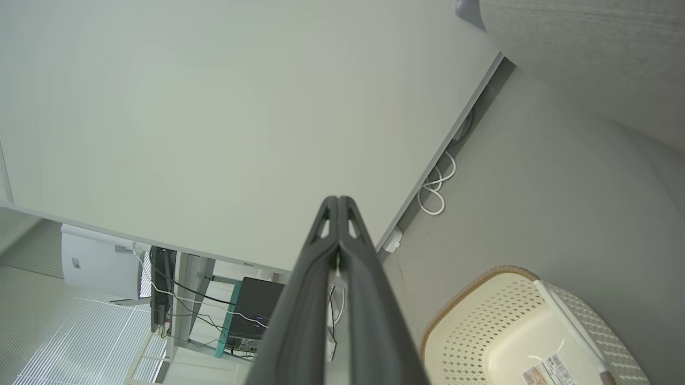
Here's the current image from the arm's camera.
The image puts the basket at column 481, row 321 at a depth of 19 in.
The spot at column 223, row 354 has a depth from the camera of 66 in.
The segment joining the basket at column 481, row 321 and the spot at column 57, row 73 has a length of 42 in.
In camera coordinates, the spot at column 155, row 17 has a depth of 21 in.
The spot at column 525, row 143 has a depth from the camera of 23 in.
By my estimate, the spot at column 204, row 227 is 34 in from the camera.
